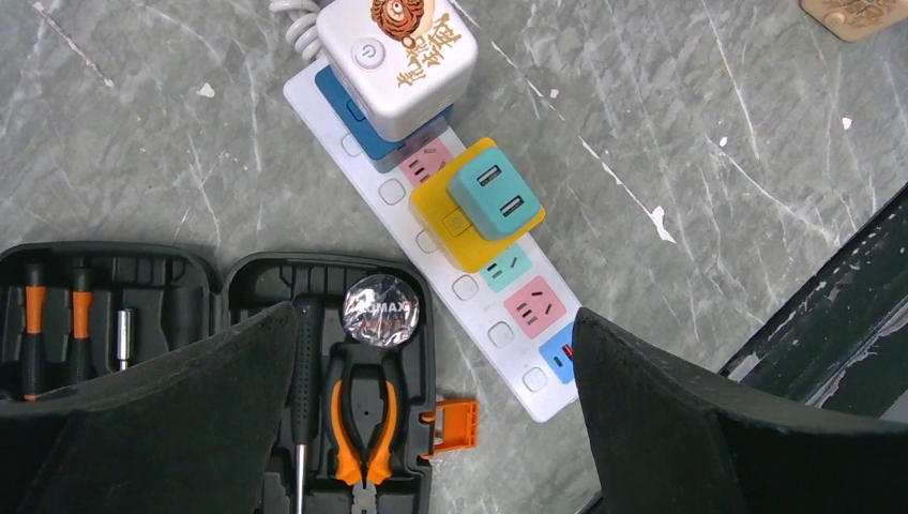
the white power strip from gripper fingertips (centimeters): 18.6
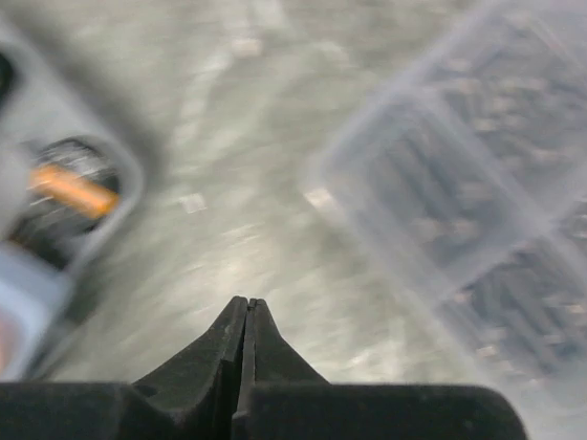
the light blue socket block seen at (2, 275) from gripper fingertips (centimeters): 10.9
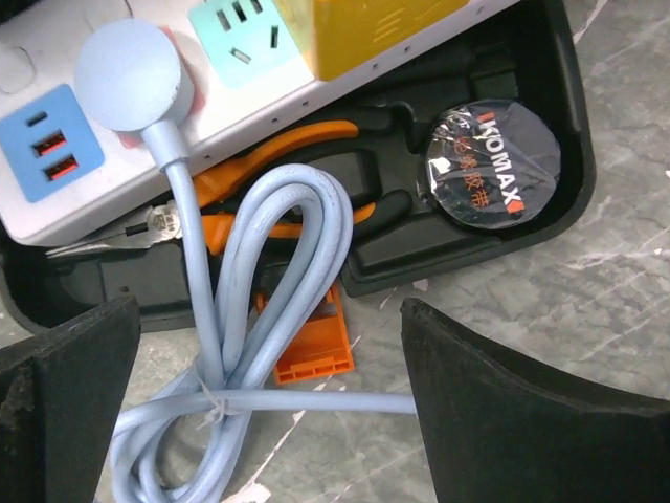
the light blue socket block seen at (23, 130) from gripper fingertips (centimeters): 10.8
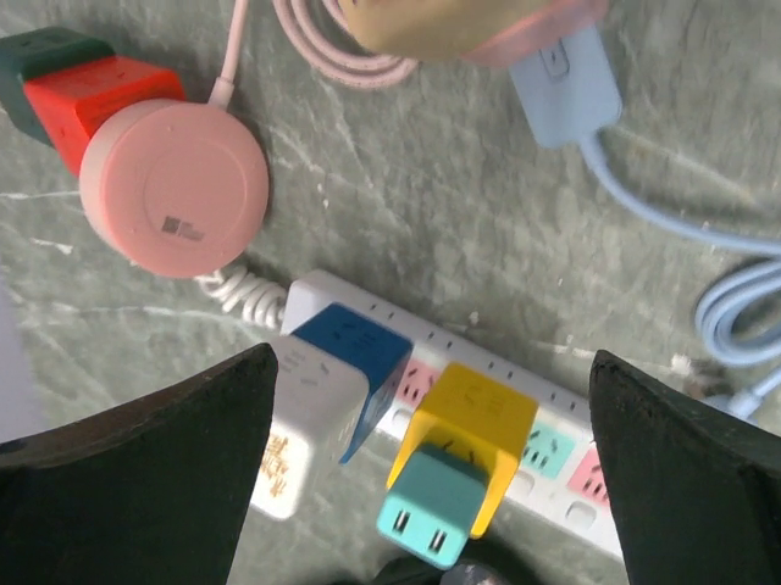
the light blue socket block seen at (435, 496) from gripper fingertips (centimeters): 11.3
